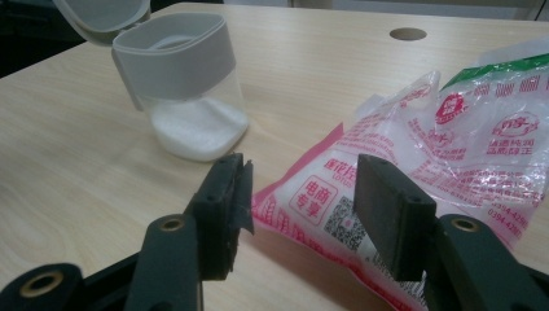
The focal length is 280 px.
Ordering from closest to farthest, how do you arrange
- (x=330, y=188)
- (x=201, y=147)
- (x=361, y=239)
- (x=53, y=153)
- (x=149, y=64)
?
(x=361, y=239), (x=330, y=188), (x=149, y=64), (x=201, y=147), (x=53, y=153)

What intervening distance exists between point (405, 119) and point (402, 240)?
0.418 ft

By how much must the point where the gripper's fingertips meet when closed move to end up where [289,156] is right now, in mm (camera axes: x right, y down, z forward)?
(5, -6, 135)

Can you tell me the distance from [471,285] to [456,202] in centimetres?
8.9

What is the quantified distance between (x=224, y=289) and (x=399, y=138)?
0.14 metres

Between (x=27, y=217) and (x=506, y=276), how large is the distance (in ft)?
1.01

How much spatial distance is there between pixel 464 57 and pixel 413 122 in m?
0.22

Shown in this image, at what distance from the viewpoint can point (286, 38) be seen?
43.7 centimetres

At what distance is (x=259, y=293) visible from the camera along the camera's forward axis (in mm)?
167

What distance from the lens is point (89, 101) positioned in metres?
0.36

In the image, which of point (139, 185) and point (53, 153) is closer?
point (139, 185)

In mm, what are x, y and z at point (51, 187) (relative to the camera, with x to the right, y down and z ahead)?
(-204, 29, 255)

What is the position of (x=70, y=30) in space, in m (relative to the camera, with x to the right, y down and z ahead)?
(-0.155, -0.095, 0.213)

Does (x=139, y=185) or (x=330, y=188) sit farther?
(x=139, y=185)

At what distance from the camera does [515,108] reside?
6.27 inches

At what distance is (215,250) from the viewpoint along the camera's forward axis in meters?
0.07

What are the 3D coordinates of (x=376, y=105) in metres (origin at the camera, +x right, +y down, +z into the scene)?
(0.078, -0.038, 0.213)

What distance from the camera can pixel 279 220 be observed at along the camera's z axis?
179mm

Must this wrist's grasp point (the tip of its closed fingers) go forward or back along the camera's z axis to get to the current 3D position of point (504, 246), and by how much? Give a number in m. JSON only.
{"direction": "back", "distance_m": 0.053}

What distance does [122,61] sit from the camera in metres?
0.20

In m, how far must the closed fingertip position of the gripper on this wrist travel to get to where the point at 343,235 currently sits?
0.06

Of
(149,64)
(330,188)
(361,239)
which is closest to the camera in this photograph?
(361,239)

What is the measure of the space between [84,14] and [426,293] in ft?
0.83

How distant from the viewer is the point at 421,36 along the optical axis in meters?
0.39

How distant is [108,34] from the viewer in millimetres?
213

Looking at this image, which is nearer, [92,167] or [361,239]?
[361,239]

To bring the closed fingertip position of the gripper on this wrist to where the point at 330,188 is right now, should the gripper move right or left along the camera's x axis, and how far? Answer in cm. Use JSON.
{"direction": "right", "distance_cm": 2.3}
